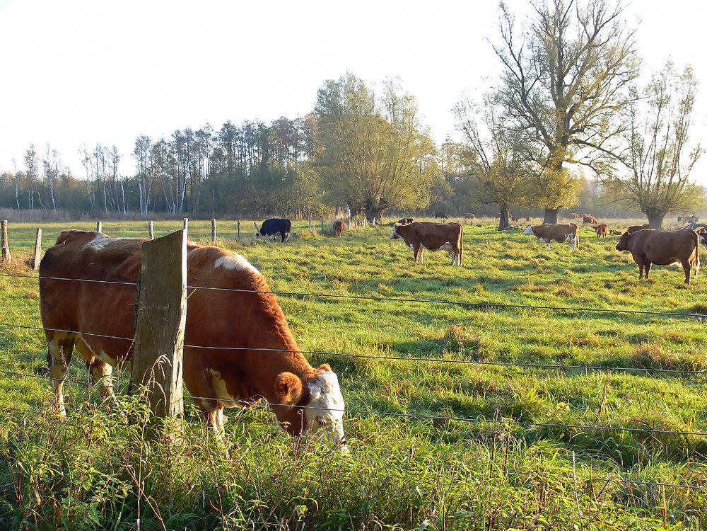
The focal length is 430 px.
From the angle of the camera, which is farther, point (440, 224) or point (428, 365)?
point (440, 224)

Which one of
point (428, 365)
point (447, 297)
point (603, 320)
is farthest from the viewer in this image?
point (447, 297)

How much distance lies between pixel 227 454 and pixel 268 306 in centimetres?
126

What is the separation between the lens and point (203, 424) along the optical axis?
3299 mm

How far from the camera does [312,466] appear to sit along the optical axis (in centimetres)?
229

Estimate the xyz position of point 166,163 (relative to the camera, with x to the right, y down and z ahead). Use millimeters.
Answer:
(-28464, -15443, 64812)

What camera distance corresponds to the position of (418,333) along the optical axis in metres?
6.84

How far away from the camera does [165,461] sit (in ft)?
7.48

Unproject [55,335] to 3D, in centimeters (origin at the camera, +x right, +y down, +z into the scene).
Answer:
(-301, 70, 430)

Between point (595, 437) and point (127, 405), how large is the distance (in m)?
3.84

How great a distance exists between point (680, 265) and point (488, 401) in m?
15.9

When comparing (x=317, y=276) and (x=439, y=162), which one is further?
(x=439, y=162)

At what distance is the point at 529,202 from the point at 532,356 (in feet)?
86.4

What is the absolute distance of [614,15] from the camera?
94.4 feet

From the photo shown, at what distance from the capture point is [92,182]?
67.8m

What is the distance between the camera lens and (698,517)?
254 centimetres

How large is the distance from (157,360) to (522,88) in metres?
33.8

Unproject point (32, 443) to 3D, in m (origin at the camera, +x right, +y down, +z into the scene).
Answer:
(-1.79, 0.99, 2.37)

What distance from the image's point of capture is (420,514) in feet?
6.75

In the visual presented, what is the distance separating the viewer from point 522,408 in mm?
4352

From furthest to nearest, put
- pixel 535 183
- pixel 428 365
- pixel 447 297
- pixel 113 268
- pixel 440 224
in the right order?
pixel 535 183 → pixel 440 224 → pixel 447 297 → pixel 428 365 → pixel 113 268

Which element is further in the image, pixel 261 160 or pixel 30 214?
pixel 261 160

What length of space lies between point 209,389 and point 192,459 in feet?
3.46
